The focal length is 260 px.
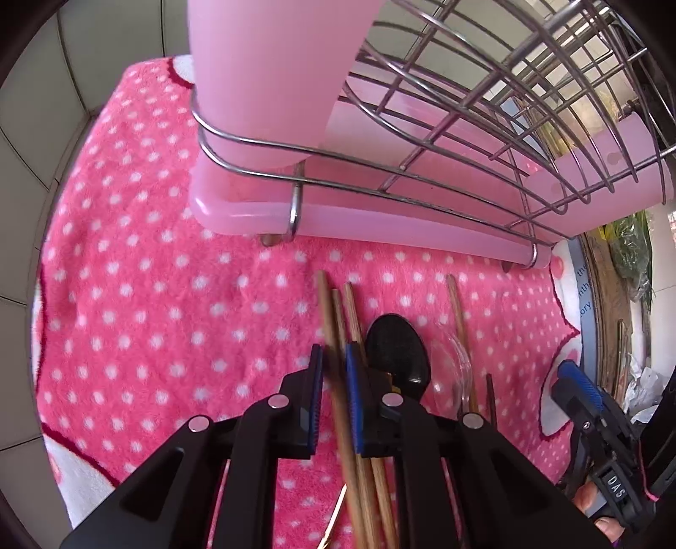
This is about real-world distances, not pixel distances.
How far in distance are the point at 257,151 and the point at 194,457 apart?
0.345 ft

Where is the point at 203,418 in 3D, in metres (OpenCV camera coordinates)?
(-0.042, 0.042, 0.067)

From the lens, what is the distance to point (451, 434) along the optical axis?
67 mm

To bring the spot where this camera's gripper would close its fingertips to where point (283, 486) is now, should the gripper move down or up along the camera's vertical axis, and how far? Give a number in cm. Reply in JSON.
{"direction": "down", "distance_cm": 7.4}

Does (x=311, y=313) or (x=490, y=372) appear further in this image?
(x=490, y=372)

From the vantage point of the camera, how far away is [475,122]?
6.2cm

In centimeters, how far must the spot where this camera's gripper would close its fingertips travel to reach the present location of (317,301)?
2.9

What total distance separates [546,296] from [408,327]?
19.6 centimetres

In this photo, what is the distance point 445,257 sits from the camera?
0.17 metres

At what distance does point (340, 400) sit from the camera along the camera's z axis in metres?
0.12

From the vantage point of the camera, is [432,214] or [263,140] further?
[432,214]

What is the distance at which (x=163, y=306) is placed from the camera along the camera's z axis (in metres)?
0.11

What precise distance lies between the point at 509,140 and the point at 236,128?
0.10 m

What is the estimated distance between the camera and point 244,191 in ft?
0.33

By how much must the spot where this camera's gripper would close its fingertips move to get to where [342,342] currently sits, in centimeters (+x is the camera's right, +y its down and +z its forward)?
(0.3, -0.6, 0.2)

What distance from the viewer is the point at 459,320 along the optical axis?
0.524 feet

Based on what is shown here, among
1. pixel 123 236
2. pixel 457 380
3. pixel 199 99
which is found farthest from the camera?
pixel 457 380

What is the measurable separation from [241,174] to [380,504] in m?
0.19

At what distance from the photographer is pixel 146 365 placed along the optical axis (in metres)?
0.10

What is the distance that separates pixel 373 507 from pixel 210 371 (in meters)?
0.12

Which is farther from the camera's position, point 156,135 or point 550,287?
point 550,287

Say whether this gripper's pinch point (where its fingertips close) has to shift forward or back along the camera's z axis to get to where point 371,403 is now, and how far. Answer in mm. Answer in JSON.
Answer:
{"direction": "back", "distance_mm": 50}

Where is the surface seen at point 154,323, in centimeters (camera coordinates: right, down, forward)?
(-9.1, 1.9, 10.7)

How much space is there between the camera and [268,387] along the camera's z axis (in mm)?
119

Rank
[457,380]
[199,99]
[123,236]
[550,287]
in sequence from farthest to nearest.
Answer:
[550,287], [457,380], [123,236], [199,99]

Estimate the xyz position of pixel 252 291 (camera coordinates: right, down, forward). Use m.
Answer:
(-0.043, 0.003, 0.128)

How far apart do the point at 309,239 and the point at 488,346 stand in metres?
0.15
